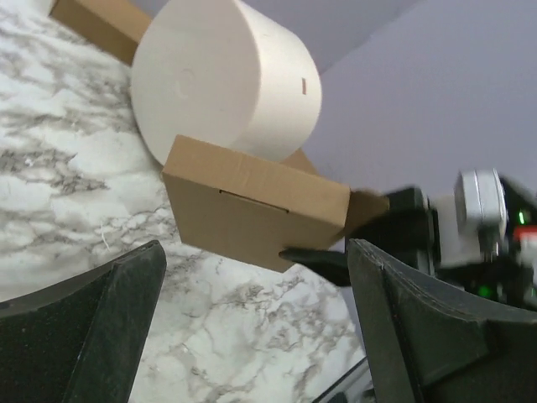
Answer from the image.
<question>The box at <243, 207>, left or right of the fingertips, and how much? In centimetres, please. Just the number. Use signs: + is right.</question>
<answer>-1.3</answer>
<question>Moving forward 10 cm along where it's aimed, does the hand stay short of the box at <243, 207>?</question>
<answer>no</answer>
